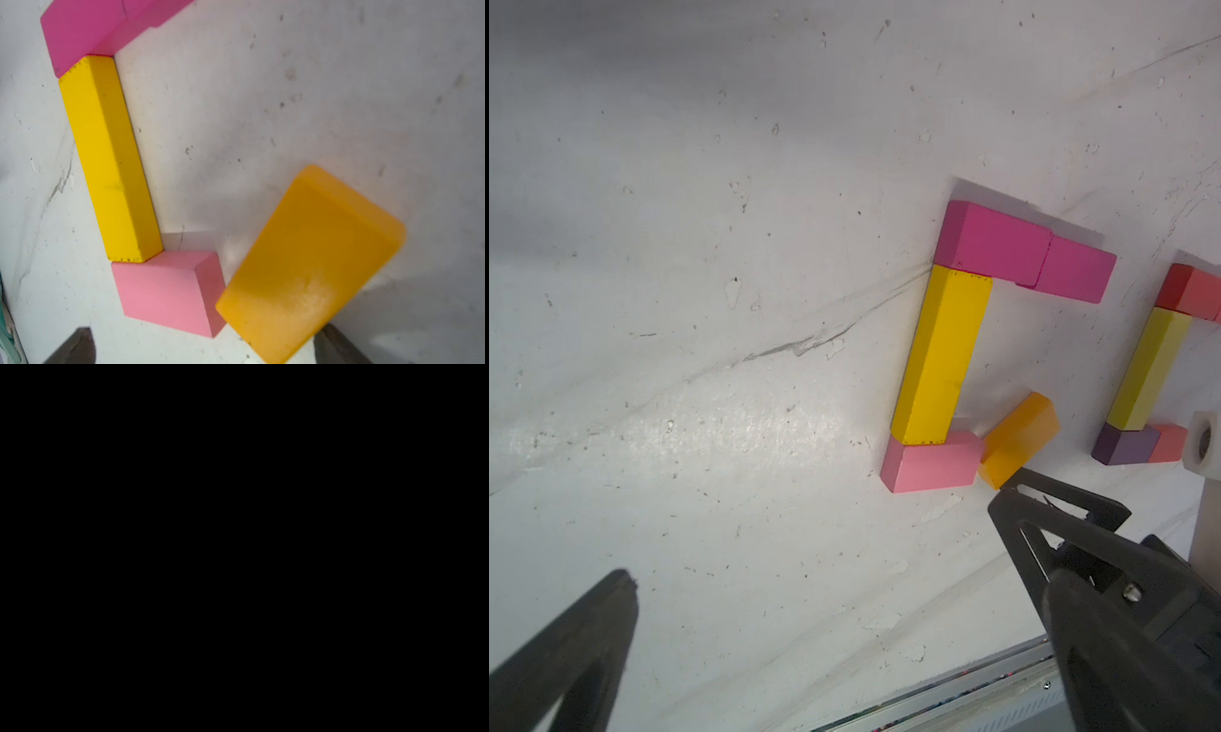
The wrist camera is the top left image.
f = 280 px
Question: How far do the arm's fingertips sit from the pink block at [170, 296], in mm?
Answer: The fingertips are 32 mm from the pink block at [170, 296].

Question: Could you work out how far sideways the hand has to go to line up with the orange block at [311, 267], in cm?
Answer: About 3.1 cm to the right.

